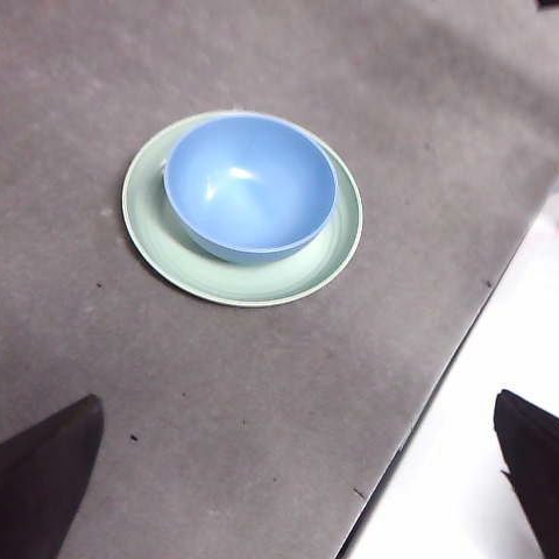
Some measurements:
Need the left-right offset of the blue bowl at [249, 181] wrt the fingertips. Report lengths in centimeters. Left by 4.7 centimeters
Is the green plate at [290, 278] beyond where the jaws end up after a 21 centimeters advance along their pointing direction? True or false? True
Determine the axial distance between the fingertips and the blue bowl. Report lengths in centimeters. 37.2 centimeters
If the jaws kept going straight ahead, would they pass within 4 centimeters of the green plate? True or false? False
